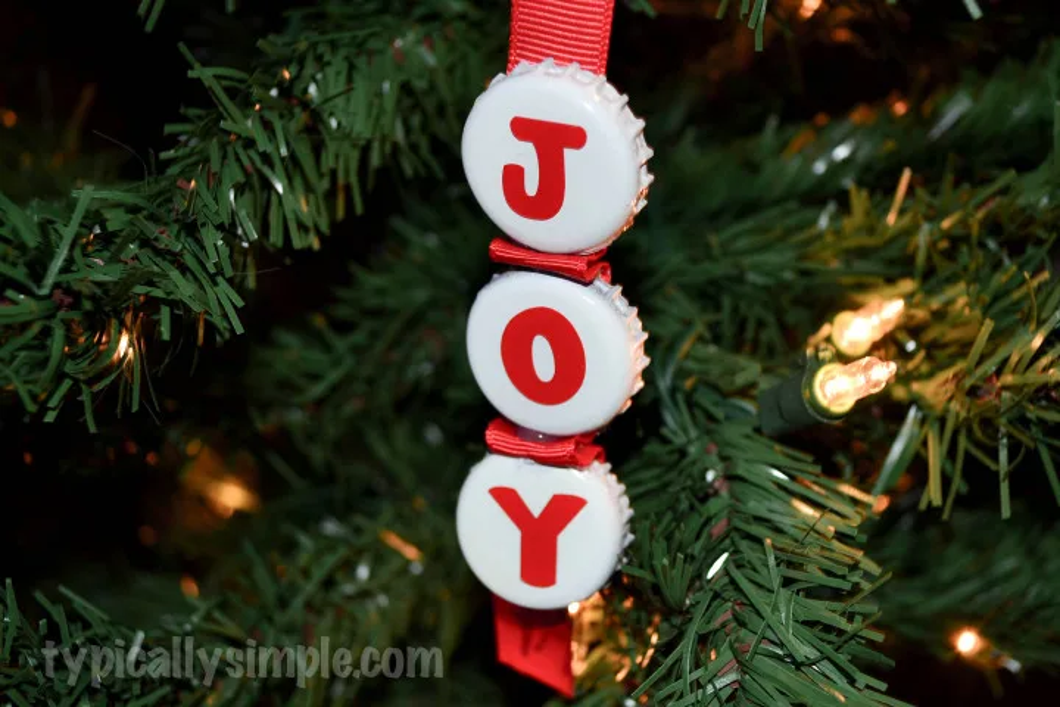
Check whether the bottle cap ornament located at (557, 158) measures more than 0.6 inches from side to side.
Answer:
yes
